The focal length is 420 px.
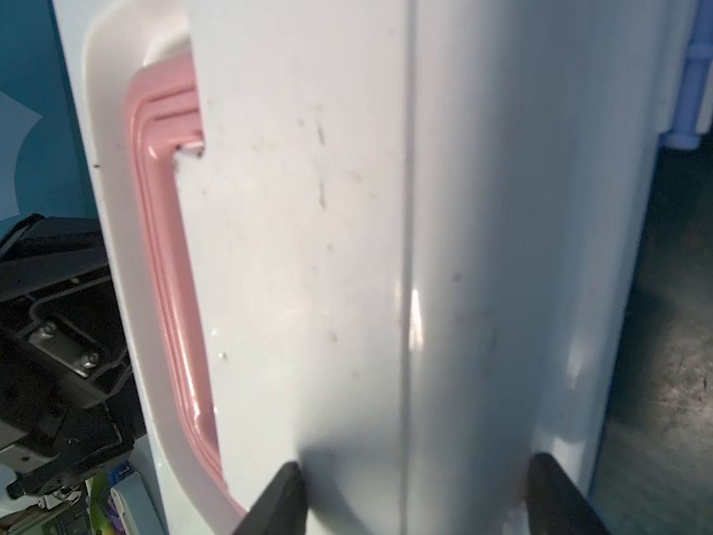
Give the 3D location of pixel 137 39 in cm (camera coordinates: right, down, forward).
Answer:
(-4.6, -4.6, 9.5)

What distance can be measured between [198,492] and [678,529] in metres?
0.18

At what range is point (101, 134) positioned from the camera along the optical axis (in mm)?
113

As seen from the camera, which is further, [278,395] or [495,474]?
[278,395]

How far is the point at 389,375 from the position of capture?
6.8 centimetres

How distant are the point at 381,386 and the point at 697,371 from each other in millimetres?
137

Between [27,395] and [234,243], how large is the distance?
0.457ft

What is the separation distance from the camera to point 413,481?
2.81 inches

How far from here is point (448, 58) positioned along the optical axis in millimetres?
47

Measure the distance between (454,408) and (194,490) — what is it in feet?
0.41

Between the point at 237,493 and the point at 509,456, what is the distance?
0.08 m

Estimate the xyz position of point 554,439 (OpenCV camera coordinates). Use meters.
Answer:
(0.043, 0.035, 0.087)

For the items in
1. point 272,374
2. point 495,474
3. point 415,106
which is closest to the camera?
point 415,106

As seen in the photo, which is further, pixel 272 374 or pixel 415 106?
pixel 272 374

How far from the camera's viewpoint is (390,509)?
0.08 m

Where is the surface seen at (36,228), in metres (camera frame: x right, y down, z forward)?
(-0.133, -0.016, 0.195)

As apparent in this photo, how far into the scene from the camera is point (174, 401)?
0.15 meters

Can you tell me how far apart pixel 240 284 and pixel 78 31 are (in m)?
0.07

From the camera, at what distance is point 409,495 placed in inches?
2.85

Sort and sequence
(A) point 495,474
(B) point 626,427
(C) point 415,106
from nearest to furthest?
(C) point 415,106
(A) point 495,474
(B) point 626,427

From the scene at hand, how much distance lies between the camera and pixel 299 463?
0.09 meters

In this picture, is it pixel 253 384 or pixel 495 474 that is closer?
pixel 495 474

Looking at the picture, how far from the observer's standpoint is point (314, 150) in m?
0.06
